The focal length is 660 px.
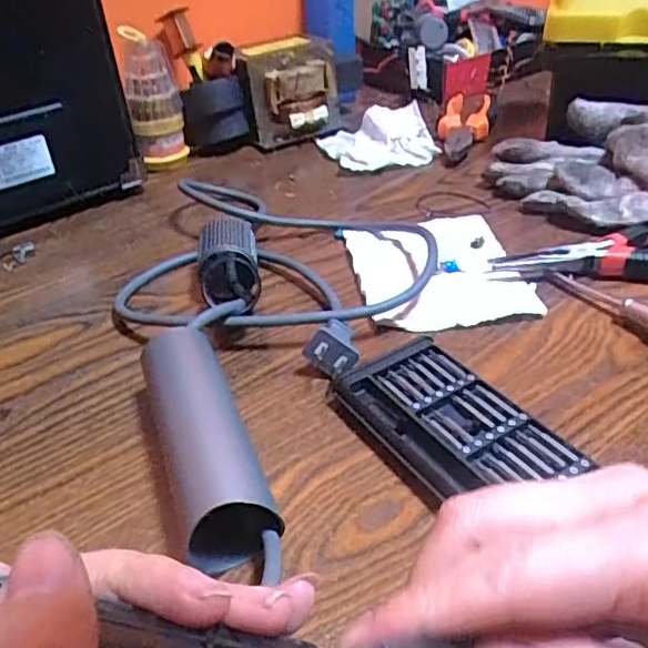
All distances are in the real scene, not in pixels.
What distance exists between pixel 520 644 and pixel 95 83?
48.1 centimetres

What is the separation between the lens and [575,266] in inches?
16.42

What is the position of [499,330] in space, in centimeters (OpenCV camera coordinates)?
(10.3, 0.4, 38.3)

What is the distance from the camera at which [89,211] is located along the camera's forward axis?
1.730ft

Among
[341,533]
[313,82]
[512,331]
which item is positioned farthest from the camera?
[313,82]

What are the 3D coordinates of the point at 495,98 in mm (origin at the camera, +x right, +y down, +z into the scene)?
(174, -229, 664)

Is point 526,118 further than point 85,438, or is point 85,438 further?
point 526,118

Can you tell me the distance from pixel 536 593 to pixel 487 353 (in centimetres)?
23.6

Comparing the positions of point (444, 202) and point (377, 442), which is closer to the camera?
point (377, 442)

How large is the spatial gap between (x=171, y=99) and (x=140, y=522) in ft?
1.303

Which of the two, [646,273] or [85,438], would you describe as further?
[646,273]

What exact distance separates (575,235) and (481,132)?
17.4cm

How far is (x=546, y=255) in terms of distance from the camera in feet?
1.367

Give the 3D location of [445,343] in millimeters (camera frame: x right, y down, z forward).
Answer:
(70, 11, 376)

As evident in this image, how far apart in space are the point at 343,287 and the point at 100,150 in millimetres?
234

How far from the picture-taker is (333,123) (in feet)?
2.061

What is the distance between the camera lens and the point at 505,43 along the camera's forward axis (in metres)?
0.714

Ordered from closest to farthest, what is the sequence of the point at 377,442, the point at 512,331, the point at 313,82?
the point at 377,442 < the point at 512,331 < the point at 313,82

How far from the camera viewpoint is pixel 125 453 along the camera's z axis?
32.3 centimetres

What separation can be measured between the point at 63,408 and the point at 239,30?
986 millimetres

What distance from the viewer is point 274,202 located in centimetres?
54.5

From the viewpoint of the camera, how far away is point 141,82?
552mm

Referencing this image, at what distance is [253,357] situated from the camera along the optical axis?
1.240ft
